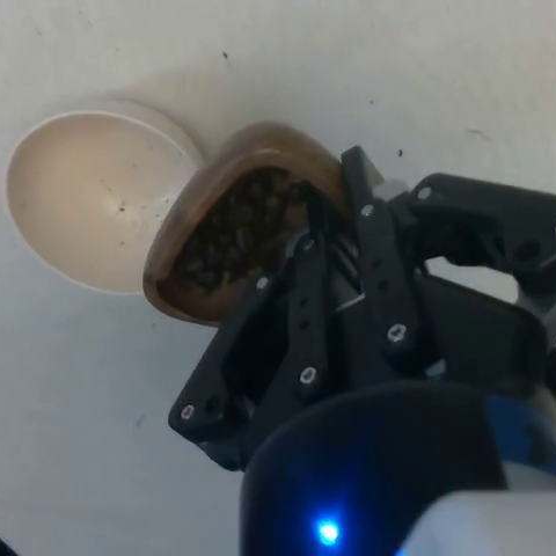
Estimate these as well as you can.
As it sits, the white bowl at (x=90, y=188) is 56mm tall.
